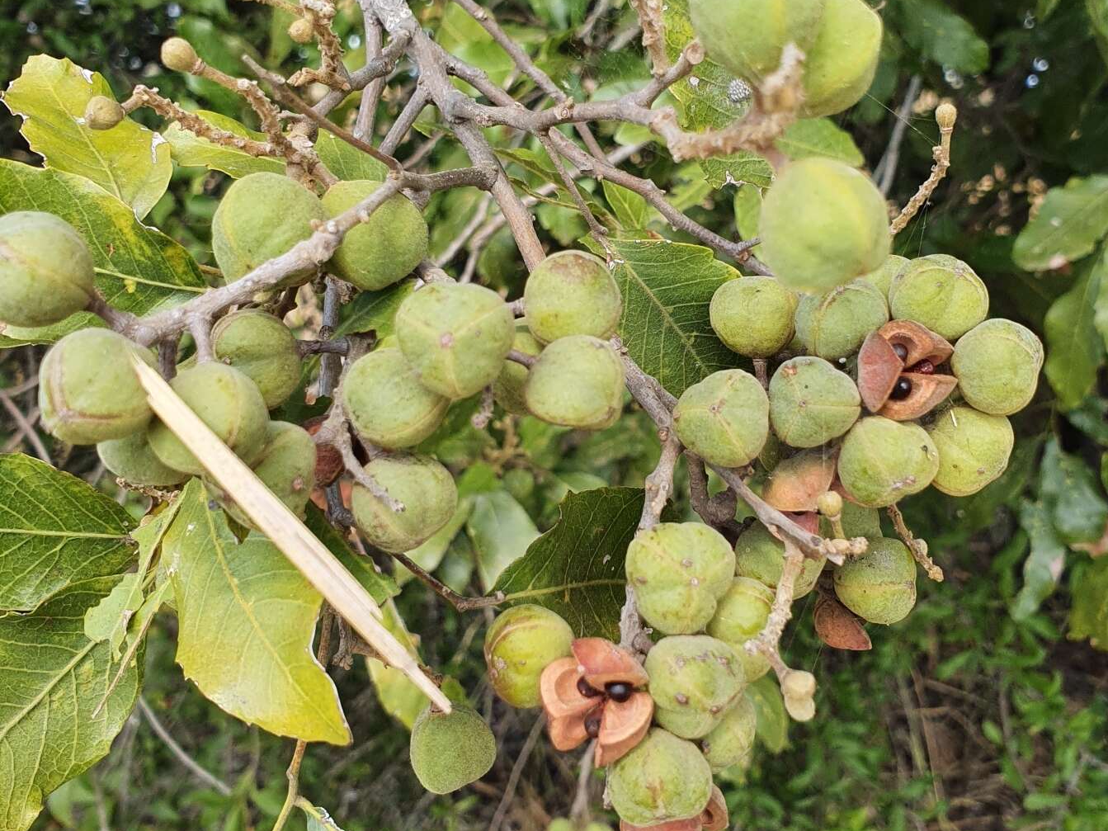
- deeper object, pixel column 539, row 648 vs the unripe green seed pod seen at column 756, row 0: Pixel column 539, row 648
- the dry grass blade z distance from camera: 20.3 cm
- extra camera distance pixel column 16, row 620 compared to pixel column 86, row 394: 5.8 cm
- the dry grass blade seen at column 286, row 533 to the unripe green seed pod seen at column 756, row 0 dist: 9.3 cm
